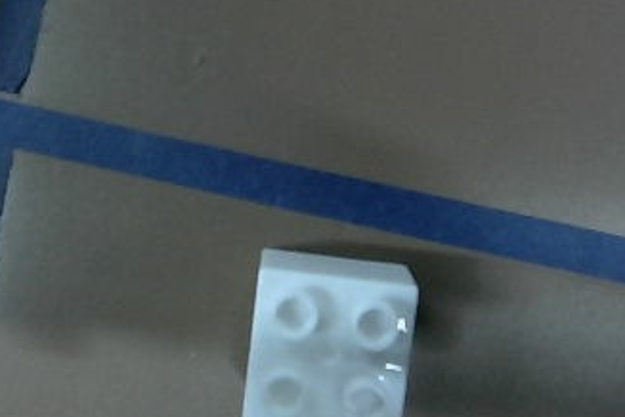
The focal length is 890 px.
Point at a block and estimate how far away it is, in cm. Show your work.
Position in the image: (333, 320)
Opposite edges: (252, 335), (410, 354)
Span in pixels = sqrt((410 - 252)^2 + (354 - 335)^2) = 159 px
True span: about 3.1 cm
Distance = focal length * true span / span in pixels = 890 * 3.1 / 159 = 17.4 cm
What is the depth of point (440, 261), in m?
0.193
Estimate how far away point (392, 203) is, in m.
0.192
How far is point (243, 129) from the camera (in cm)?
19.3
